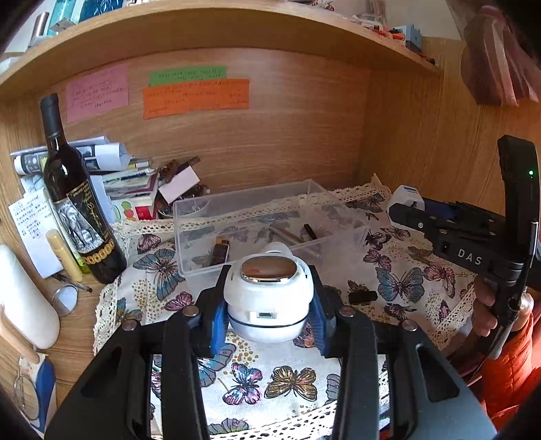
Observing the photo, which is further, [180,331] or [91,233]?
[91,233]

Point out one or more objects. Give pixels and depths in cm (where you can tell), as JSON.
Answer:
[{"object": "slim metallic tube", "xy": [285, 233], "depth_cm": 37.5}, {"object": "dark glass wine bottle", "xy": [74, 209]}, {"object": "clear rectangular plastic bin", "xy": [187, 215]}, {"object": "small dark brown block", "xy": [220, 255], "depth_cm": 30.7}]

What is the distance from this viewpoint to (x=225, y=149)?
0.41 metres

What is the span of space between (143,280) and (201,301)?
0.24 meters

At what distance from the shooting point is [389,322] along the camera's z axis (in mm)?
227

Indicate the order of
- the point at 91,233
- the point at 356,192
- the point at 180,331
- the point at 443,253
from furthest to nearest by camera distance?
the point at 356,192 > the point at 91,233 > the point at 443,253 > the point at 180,331

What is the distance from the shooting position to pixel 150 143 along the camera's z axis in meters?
0.34

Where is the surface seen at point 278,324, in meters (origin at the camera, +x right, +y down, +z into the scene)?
(0.003, 0.043, 0.079)

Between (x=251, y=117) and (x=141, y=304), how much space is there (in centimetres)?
38.5

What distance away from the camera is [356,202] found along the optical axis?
0.47m

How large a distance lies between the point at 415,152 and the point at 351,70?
0.24m

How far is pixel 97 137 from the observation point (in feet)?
0.66

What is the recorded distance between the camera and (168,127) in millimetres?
342

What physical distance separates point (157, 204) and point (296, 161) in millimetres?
323

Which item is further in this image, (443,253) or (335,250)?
(335,250)

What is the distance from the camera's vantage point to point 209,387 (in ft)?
0.52

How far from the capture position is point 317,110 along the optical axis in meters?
0.43

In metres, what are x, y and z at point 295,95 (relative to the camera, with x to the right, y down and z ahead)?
(0.053, -0.264, 0.393)
